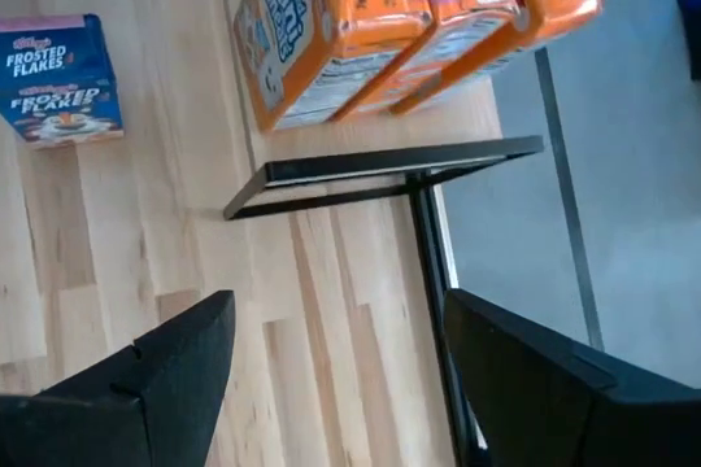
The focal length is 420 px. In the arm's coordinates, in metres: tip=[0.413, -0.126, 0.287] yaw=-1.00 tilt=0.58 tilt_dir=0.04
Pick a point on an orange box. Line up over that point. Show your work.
Orange box: pixel (317, 44)
Spot straight below the gripper: (215, 294)
Gap right in the picture ≈ 0.009 m
Gap up in the picture ≈ 0.101 m
Picture right, in the arm's axes = (cos(yaw), sin(yaw)) = (cos(-1.00), sin(-1.00)) = (0.540, -0.841)
Picture up, in the arm's axes = (-sin(yaw), cos(yaw)) = (0.841, 0.540)
Move = gap right * picture right + gap up * picture up = 0.009 * (0.540, -0.841) + 0.101 * (0.841, 0.540) = (0.090, 0.047) m
New position = tip + move = (0.413, -0.126) + (0.090, 0.047) = (0.503, -0.079) m
Length of the move = sqrt(0.090^2 + 0.047^2) = 0.102 m
Already lined up (within 0.02 m)? 0.102 >= 0.02, so no
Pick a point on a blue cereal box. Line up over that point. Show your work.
Blue cereal box: pixel (40, 64)
Spot straight below the gripper: (215, 294)
Gap right in the picture ≈ -0.119 m
Gap up in the picture ≈ 0.132 m
Picture right, in the arm's axes = (cos(yaw), sin(yaw)) = (cos(-1.00), sin(-1.00)) = (0.540, -0.841)
Picture up, in the arm's axes = (-sin(yaw), cos(yaw)) = (0.841, 0.540)
Move = gap right * picture right + gap up * picture up = -0.119 * (0.540, -0.841) + 0.132 * (0.841, 0.540) = (0.047, 0.171) m
New position = tip + move = (0.413, -0.126) + (0.047, 0.171) = (0.460, 0.045) m
Length of the move = sqrt(0.047^2 + 0.171^2) = 0.177 m
Already lined up (within 0.02 m)? 0.177 >= 0.02, so no
